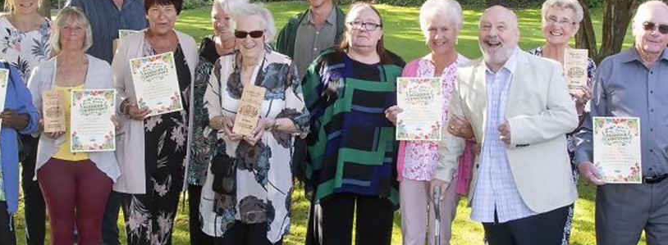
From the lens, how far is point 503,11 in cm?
530

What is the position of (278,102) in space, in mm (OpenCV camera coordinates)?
(-319, -113, 5614)

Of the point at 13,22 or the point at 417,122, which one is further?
the point at 13,22

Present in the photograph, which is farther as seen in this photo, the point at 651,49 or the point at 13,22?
the point at 13,22

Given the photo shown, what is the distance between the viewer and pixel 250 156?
221 inches

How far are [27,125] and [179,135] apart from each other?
108 cm

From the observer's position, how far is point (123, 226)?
8381mm

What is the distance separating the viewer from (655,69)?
5.46m

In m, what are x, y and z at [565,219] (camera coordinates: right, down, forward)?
(1.24, 0.52, 5.44)

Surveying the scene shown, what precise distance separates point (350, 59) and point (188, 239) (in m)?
3.02

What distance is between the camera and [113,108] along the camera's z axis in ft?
18.4

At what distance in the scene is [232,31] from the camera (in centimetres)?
590

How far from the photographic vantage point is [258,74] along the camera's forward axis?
5.63 metres

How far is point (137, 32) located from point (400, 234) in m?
3.45

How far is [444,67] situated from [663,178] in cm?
135

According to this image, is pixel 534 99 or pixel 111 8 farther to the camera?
pixel 111 8

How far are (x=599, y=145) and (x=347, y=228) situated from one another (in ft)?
5.06

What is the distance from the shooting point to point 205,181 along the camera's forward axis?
19.2 feet

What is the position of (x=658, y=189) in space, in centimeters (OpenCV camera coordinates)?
(175, 36, 549)

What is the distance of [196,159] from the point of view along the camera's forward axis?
608 centimetres

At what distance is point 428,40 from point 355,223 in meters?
1.20
